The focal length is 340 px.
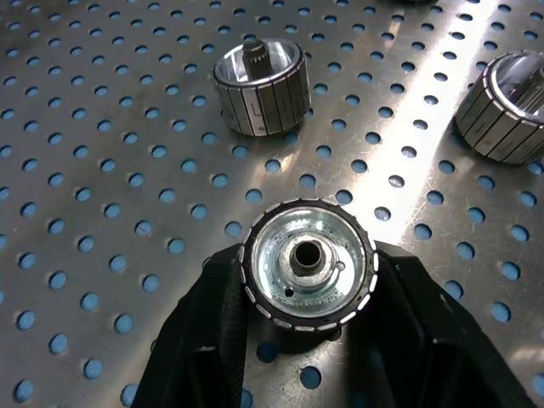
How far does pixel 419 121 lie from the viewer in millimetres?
141

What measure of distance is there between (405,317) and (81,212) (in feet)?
0.395

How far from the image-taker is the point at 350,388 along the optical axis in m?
0.097

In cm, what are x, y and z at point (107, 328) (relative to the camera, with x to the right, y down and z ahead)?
(-5.5, 4.2, 11.1)

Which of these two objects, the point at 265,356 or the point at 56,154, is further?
the point at 56,154

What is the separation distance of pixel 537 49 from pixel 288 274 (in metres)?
0.167

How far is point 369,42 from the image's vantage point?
0.162m

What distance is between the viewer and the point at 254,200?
129 mm

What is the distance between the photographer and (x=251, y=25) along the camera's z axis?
17.2 cm

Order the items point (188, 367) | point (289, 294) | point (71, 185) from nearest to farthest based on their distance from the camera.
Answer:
1. point (188, 367)
2. point (289, 294)
3. point (71, 185)

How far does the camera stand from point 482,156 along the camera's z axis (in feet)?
0.434

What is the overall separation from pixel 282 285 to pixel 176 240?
0.052 meters

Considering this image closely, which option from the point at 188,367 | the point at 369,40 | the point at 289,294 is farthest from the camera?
the point at 369,40

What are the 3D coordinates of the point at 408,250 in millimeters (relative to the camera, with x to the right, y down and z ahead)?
(48, 16, 116)

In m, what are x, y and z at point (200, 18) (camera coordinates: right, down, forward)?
(-0.039, -0.101, 0.179)

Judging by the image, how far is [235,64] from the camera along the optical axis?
0.130 metres

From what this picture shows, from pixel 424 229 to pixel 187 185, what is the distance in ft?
0.299

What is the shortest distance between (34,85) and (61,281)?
106mm

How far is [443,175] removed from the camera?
12.9 centimetres

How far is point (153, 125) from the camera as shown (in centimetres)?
14.6

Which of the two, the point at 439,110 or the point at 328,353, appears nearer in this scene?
the point at 328,353

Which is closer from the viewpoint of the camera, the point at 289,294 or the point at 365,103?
the point at 289,294
